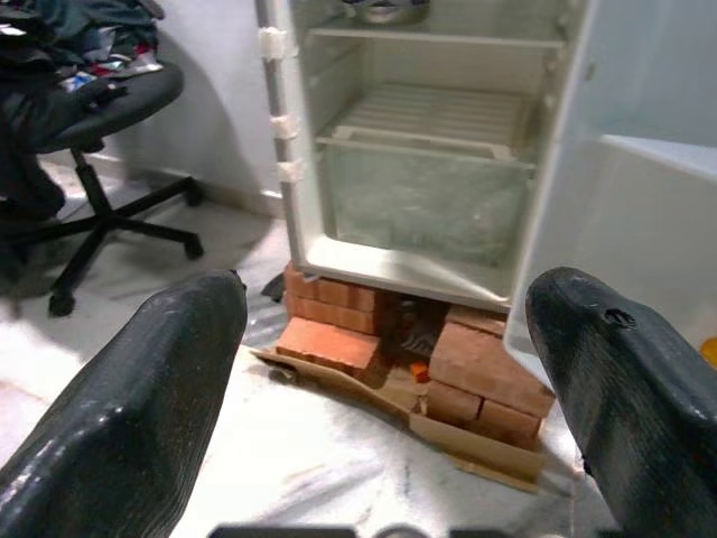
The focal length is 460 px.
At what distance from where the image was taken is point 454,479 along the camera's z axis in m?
0.820

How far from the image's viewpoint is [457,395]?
0.812m

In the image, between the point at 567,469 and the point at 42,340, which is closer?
the point at 567,469

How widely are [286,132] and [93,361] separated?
725 mm

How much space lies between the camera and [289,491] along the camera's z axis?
0.810 meters

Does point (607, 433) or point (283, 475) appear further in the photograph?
point (283, 475)

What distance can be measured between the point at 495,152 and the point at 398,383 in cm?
50.5

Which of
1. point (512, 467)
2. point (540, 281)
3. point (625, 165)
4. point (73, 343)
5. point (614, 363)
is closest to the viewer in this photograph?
point (614, 363)

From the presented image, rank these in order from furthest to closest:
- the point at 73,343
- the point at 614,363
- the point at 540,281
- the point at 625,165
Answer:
the point at 73,343 > the point at 625,165 > the point at 540,281 > the point at 614,363

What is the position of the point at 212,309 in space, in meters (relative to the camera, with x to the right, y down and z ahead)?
(-0.027, 0.007, 0.082)

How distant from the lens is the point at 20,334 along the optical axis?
3.683ft

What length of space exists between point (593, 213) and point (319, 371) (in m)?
0.607

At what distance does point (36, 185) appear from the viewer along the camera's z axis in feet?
3.225

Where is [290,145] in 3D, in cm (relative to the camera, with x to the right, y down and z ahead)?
(-11.7, -20.8, 76.4)

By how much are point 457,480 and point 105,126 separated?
3.399 feet

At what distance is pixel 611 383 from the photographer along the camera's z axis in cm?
7.0

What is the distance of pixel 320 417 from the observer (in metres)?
0.916

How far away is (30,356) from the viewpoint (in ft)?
3.489

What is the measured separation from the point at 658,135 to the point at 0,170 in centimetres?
113.5

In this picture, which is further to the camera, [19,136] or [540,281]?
[19,136]

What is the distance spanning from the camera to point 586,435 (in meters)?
0.078

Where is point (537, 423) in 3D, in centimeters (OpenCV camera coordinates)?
(30.2, 26.4, 77.3)

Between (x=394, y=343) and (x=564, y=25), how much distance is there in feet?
2.241
